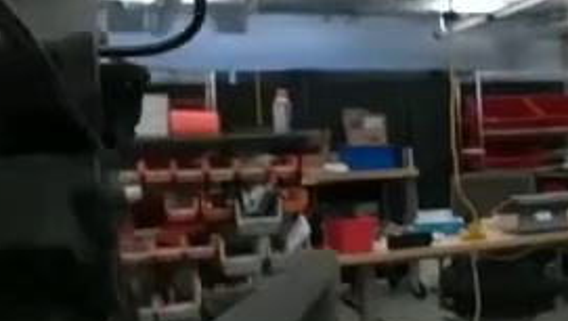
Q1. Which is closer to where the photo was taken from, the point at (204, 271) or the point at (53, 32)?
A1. point at (53, 32)

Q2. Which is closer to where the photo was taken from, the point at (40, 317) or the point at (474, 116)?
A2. point at (40, 317)

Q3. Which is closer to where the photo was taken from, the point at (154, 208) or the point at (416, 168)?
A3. point at (154, 208)

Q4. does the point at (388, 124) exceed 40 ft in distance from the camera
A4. Nope.

